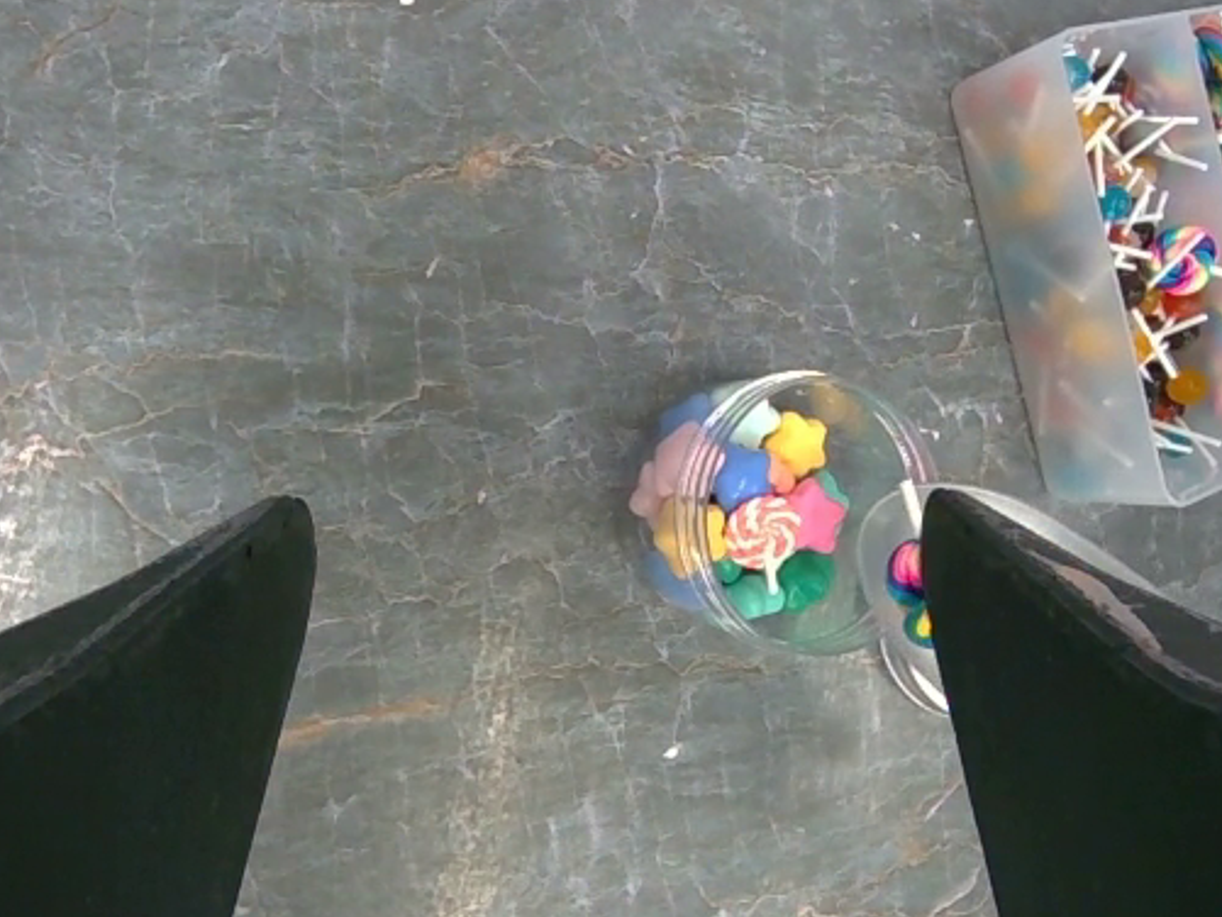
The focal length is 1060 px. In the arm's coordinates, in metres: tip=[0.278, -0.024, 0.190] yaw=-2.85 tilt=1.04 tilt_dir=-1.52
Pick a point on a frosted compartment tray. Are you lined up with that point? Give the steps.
Frosted compartment tray: at (1052, 264)
Where the gripper would land if lowered vertically: (392, 514)
Gap right in the picture ≈ 0.230 m
Gap up in the picture ≈ 0.089 m
Picture right, in the arm's axes = (cos(yaw), sin(yaw)) = (cos(-2.85), sin(-2.85)) = (-0.958, -0.287)
Picture up, in the arm's axes = (-sin(yaw), cos(yaw)) = (0.287, -0.958)
Move = gap right × picture right + gap up × picture up = 0.230 × (-0.958, -0.287) + 0.089 × (0.287, -0.958) = (-0.195, -0.151) m
Goal = tip + move = (0.278, -0.024) + (-0.195, -0.151) = (0.083, -0.175) m
Distance to move = √((-0.195)² + (-0.151)²) = 0.247 m
Lined up (within 0.02 m)? 0.247 ≥ 0.02, so no
